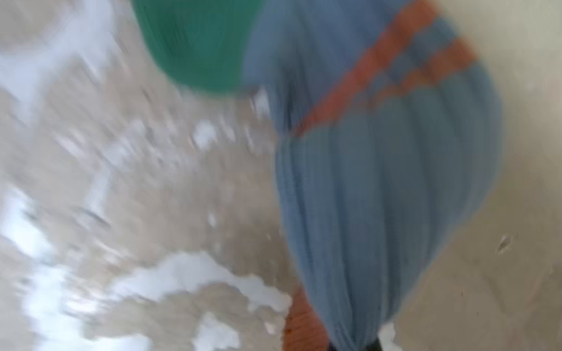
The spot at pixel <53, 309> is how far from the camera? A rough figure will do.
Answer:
about 12 centimetres
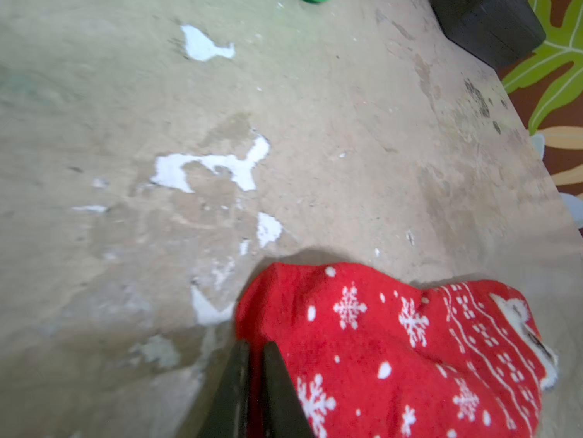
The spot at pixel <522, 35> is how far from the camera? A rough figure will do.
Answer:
about 41 centimetres
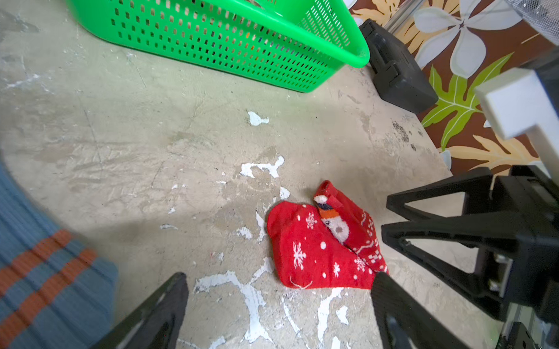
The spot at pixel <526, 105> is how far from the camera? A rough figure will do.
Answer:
about 10 centimetres
